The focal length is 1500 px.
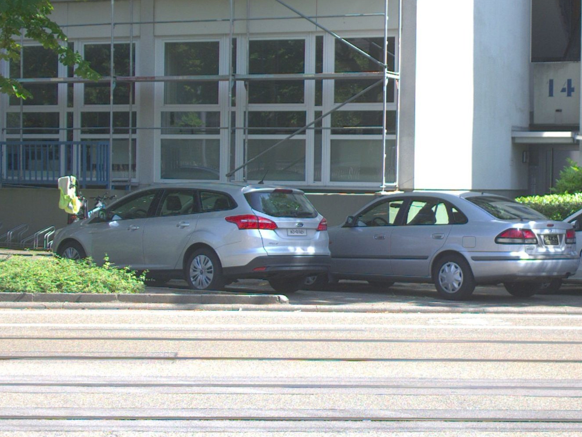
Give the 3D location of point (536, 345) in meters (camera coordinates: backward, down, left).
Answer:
(-14.17, 1.19, -2.32)

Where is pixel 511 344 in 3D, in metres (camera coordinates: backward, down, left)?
(-14.21, 1.18, -2.09)

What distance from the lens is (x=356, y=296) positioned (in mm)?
20286

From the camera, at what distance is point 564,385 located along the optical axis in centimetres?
1144

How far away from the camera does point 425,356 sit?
13.1 metres

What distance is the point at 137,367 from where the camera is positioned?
39.5 feet

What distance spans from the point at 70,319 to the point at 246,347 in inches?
137

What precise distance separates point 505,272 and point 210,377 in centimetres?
829

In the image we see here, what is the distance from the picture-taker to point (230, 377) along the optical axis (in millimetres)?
11563

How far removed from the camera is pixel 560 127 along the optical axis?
35.0 metres

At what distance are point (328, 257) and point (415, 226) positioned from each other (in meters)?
1.44

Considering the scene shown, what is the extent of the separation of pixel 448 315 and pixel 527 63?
657 inches

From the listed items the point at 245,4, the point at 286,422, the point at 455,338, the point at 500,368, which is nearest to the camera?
the point at 286,422

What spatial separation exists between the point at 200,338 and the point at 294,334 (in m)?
1.24

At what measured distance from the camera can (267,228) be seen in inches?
752

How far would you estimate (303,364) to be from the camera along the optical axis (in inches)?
491

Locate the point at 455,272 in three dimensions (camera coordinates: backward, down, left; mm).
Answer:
(-19650, 698, -2151)

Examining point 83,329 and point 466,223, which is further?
point 466,223

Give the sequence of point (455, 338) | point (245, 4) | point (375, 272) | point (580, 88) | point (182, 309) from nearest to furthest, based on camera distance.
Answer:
point (455, 338) → point (182, 309) → point (375, 272) → point (245, 4) → point (580, 88)

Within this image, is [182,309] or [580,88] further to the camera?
[580,88]

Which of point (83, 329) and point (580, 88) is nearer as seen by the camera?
point (83, 329)

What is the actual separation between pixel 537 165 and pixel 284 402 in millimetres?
24965

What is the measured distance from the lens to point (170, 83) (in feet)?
97.9
